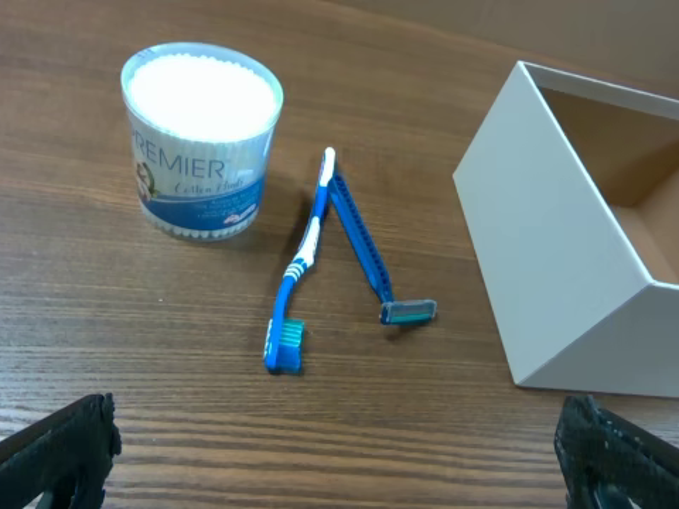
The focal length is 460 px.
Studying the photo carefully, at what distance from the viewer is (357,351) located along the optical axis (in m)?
0.250

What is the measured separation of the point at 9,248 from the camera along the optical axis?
0.237 m

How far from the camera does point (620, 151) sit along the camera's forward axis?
0.364m

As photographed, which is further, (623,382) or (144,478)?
(623,382)

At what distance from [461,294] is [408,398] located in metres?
0.086

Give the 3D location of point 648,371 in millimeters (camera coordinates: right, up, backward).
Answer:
(172, -65, -252)

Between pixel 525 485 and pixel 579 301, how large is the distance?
9.5 cm

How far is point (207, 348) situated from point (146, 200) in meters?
0.092

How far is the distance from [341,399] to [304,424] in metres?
0.023

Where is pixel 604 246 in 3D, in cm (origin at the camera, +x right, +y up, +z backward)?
(12.3, 0.4, -21.1)

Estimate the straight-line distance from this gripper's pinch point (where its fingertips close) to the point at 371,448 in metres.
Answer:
0.137

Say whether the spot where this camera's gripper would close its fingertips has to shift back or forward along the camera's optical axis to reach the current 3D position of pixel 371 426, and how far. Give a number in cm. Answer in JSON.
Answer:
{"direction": "forward", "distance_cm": 13.0}

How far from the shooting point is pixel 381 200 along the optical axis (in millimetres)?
335

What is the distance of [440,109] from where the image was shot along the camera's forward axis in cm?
44.5

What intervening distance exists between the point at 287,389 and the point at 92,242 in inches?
5.30

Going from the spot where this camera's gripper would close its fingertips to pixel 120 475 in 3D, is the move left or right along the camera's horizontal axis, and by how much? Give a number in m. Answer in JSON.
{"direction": "left", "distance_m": 0.088}

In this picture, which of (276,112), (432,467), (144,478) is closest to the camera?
(144,478)

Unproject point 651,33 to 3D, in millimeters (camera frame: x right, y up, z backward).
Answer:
(411, 292, -598)

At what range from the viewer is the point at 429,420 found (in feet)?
0.770

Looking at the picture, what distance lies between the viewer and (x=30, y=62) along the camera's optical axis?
336 millimetres

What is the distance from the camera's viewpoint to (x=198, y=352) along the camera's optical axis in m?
0.227

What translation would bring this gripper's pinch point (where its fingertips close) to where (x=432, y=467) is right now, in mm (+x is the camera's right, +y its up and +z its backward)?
(45, -69, -125)

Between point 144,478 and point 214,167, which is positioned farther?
point 214,167

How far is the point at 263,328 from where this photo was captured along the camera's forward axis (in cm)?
24.5

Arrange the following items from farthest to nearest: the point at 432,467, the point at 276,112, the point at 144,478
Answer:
the point at 276,112 → the point at 432,467 → the point at 144,478

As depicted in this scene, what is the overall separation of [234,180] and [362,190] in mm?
120

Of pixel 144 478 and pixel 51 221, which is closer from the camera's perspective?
pixel 144 478
